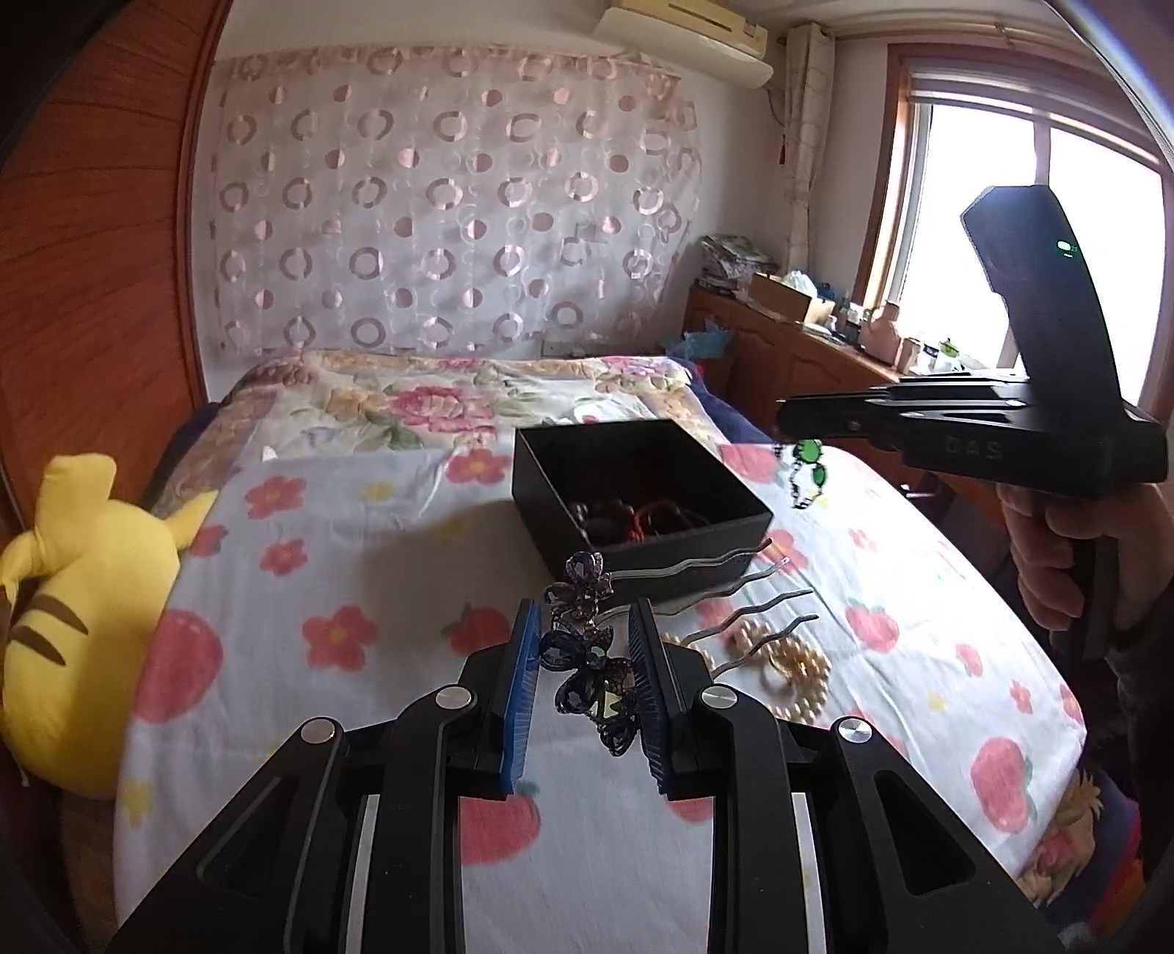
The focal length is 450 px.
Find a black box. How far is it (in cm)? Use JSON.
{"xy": [637, 461], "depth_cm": 34.7}
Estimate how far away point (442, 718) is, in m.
0.072
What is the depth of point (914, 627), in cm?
26.9
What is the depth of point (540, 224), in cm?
174.1
